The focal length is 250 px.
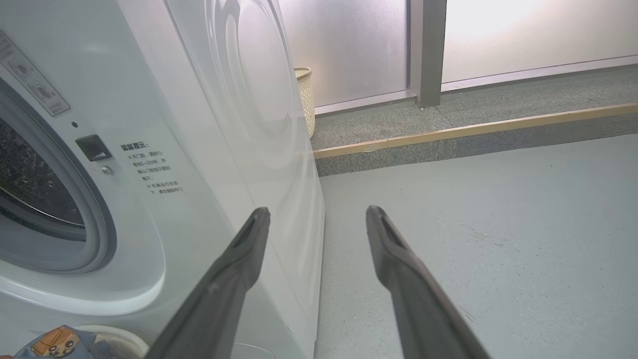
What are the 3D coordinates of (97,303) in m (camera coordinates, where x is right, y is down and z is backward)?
(-0.352, 0.199, -0.375)

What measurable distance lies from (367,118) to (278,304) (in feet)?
2.96

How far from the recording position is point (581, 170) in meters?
0.73

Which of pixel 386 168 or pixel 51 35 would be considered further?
pixel 386 168

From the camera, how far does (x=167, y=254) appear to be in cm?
25.7

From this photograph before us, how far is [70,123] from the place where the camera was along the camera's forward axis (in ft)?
0.64

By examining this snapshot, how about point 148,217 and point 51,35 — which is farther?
point 148,217

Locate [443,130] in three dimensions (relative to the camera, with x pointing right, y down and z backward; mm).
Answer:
(449, -173, -871)

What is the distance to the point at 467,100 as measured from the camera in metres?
1.02

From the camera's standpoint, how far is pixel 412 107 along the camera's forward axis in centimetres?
106.7

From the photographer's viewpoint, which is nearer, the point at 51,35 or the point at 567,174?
the point at 51,35

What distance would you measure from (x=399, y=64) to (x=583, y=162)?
2.435ft

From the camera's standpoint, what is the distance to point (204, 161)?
19.9 centimetres

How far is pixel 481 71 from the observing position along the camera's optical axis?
105.3 centimetres

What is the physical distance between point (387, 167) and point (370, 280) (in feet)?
1.60

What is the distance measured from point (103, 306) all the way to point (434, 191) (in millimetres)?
853

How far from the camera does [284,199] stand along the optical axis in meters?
0.39

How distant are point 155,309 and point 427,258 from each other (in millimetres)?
569

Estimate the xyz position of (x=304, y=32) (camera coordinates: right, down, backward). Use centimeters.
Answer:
(-5.5, -60.7, -100.5)

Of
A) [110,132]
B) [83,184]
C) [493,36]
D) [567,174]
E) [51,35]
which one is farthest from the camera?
[493,36]

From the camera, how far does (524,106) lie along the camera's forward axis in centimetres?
88.6

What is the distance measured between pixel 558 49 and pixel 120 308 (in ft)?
5.39

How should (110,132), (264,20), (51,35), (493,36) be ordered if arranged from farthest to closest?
1. (493,36)
2. (264,20)
3. (110,132)
4. (51,35)
